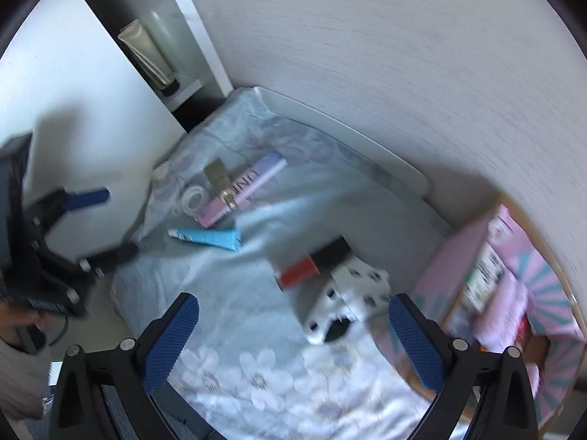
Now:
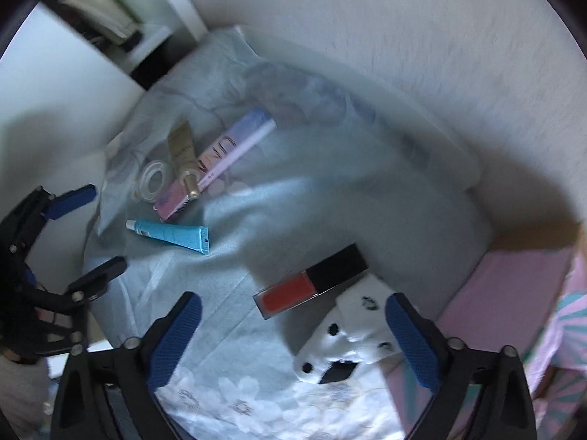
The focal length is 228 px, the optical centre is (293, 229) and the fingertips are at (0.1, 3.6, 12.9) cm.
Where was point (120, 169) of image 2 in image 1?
[166, 190]
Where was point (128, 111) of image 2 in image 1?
[172, 145]
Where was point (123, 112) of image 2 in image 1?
[168, 145]
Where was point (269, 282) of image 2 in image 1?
[284, 267]
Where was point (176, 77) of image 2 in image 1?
[211, 124]
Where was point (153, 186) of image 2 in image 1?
[192, 204]
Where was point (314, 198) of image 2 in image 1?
[314, 209]
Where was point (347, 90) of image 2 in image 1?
[334, 137]
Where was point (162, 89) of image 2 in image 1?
[202, 131]
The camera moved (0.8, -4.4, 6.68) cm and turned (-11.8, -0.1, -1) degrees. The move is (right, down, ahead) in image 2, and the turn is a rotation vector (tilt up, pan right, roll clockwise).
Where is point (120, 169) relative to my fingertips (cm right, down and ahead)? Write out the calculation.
Same point in image 1: (166, 190)
Lens distortion: too large to triangulate
Depth ≈ 17.5 cm
Right of the camera ≈ -17.4 cm
Down from the camera ≈ -6.0 cm
Offset = (right, down, depth) − fingertips = (-17.4, -6.0, 17.5) − (0.1, 3.6, 12.9) = (-17.5, -9.6, 4.6) cm
Between the fingers? no
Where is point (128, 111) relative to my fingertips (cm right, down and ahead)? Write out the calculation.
Same point in image 1: (172, 145)
Lens distortion: too large to triangulate
Depth ≈ 17.1 cm
Right of the camera ≈ -17.7 cm
Down from the camera ≈ -12.6 cm
Offset = (right, down, depth) − fingertips = (-17.7, -12.6, 17.1) − (0.1, 3.6, 12.9) = (-17.8, -16.2, 4.2) cm
Between the fingers? no
